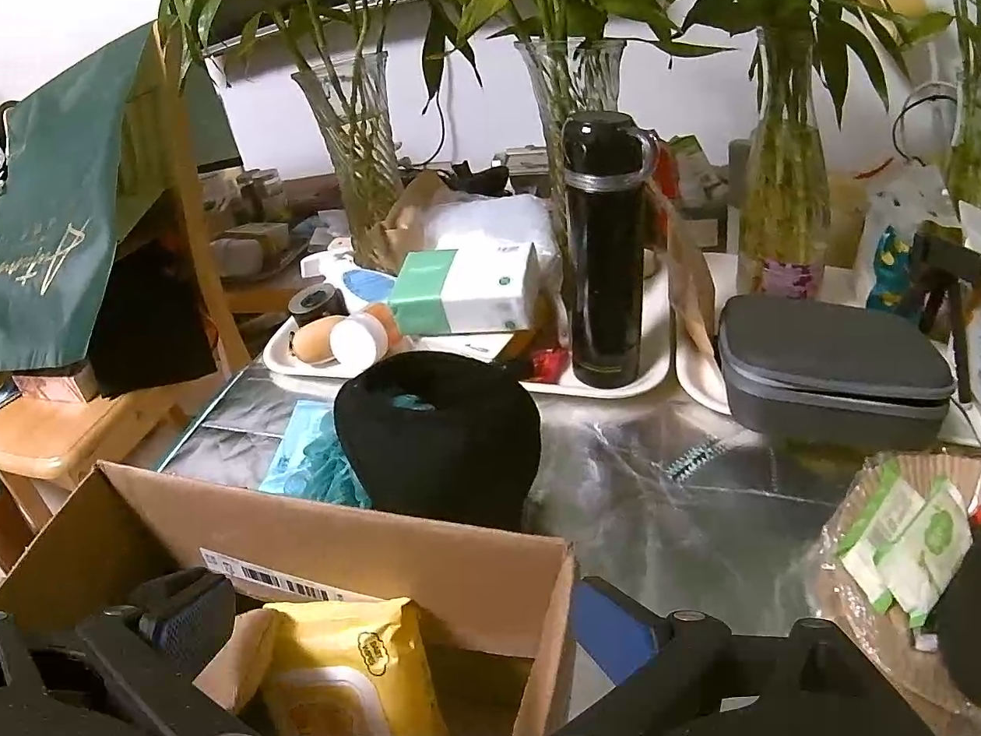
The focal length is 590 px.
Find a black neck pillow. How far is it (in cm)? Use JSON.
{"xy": [438, 439], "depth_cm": 35.8}
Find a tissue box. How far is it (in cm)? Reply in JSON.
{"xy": [462, 291], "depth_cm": 52.0}
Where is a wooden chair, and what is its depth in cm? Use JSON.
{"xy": [49, 431], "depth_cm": 71.8}
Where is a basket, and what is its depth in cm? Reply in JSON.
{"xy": [881, 649], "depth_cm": 26.3}
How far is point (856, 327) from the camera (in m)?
0.39
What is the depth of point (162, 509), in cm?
29.7
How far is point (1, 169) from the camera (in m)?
0.86
